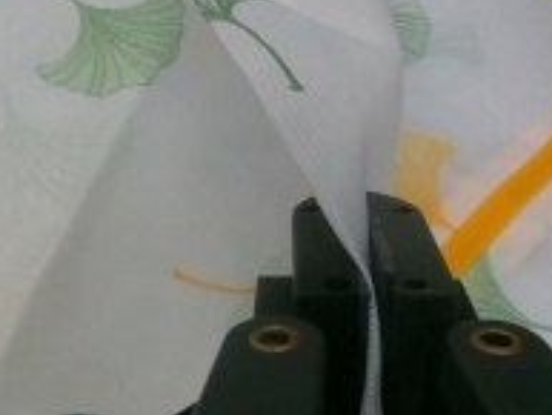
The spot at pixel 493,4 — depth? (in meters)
0.249 m
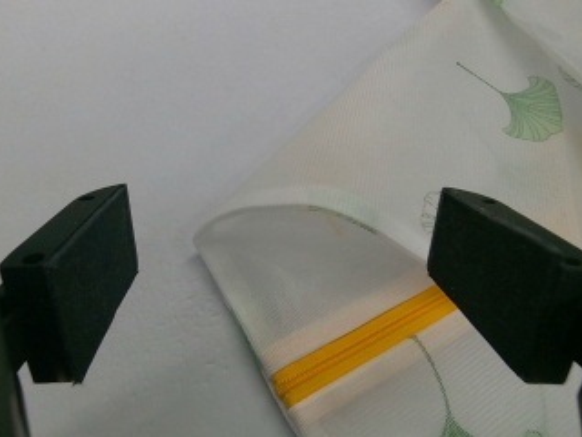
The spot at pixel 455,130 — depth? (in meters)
0.203 m
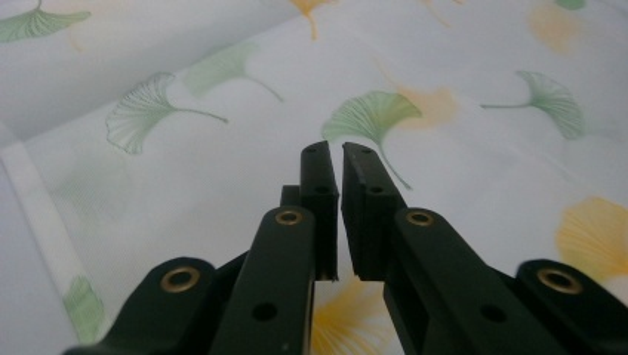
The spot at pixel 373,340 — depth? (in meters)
0.120 m
